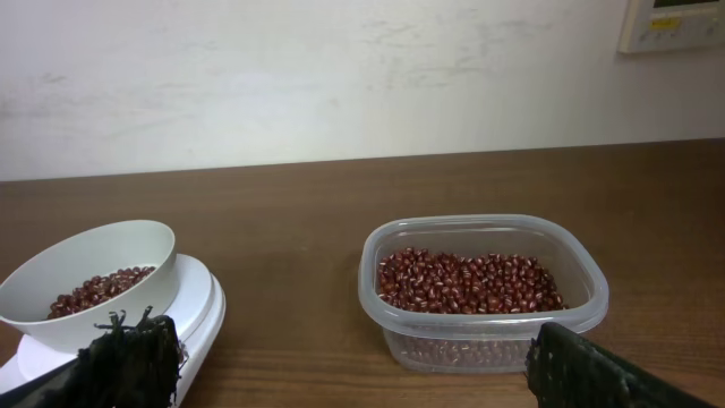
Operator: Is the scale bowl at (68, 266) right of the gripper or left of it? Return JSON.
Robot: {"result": "left"}
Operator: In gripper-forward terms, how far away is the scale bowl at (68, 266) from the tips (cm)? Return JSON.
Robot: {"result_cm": 18.6}
